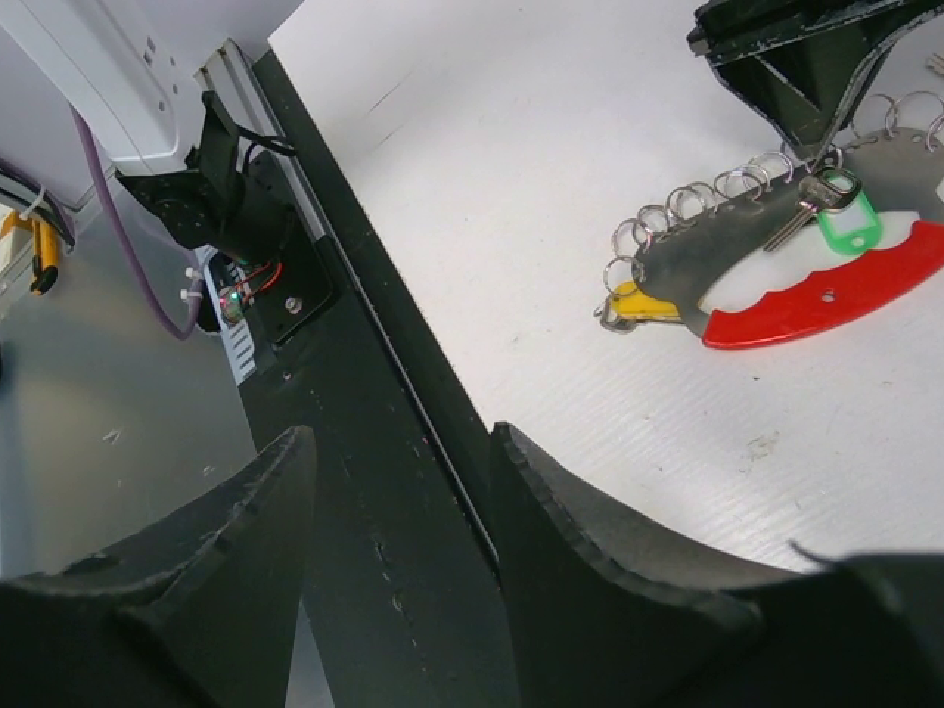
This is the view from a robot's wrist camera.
Prompt: Distance from the jaw tips to the green-tagged key along the approach axis?
Response: Around 17 cm

Prompt: In the photo, does the green-tagged key appear to the left of the hand? (Y/N)
Response: N

